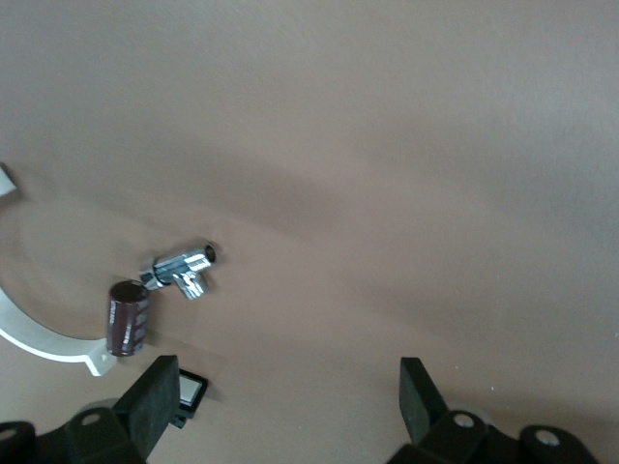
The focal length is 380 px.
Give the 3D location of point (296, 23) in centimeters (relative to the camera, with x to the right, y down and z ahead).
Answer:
(-1.0, -12.6, 22.0)

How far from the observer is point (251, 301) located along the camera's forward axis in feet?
1.001

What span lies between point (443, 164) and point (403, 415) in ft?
0.514

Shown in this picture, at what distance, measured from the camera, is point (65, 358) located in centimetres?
33.6

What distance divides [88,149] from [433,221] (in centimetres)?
25.5

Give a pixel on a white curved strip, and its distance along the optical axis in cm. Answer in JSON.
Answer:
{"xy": [38, 339], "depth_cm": 34.6}

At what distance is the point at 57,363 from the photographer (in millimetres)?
376

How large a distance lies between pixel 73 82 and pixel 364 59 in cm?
19.9

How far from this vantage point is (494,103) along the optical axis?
220mm

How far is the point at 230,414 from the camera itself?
1.194 feet

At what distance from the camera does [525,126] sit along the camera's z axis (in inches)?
8.75

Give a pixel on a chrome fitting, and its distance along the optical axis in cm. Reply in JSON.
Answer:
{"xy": [182, 270], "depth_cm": 28.1}

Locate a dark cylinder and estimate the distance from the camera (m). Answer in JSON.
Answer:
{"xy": [128, 317], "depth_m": 0.301}

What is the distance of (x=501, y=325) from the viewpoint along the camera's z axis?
0.910ft

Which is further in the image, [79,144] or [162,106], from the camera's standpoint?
[79,144]

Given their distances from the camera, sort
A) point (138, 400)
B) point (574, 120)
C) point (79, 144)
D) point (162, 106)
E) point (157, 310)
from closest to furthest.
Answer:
point (138, 400) < point (574, 120) < point (162, 106) < point (79, 144) < point (157, 310)

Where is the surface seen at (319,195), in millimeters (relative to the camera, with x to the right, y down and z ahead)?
(5, -28, 260)

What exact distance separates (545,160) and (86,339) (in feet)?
1.337

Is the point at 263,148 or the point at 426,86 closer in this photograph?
the point at 426,86

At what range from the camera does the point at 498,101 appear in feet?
0.719
